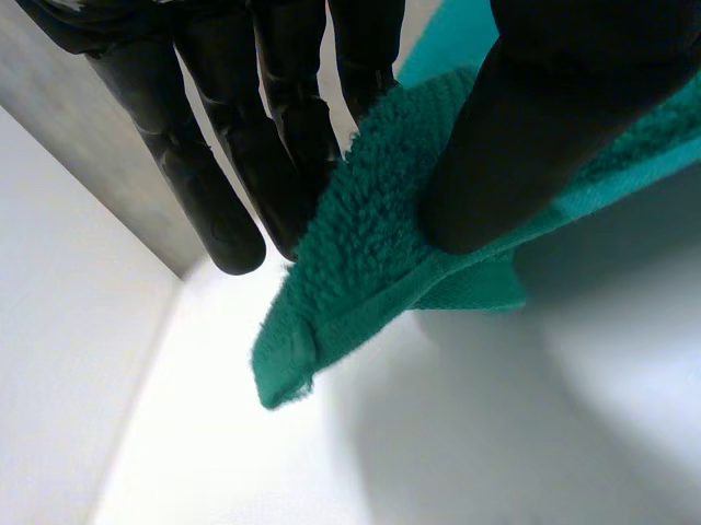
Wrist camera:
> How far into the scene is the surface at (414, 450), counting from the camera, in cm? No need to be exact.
Approximately 18cm.
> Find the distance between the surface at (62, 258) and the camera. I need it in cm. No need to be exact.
Approximately 46cm.
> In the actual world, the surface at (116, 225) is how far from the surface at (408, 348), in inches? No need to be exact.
Approximately 21in.
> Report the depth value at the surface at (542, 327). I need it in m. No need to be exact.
Approximately 0.19m.
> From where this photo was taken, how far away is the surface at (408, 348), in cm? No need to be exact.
Approximately 23cm.
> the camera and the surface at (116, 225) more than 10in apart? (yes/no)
Yes.
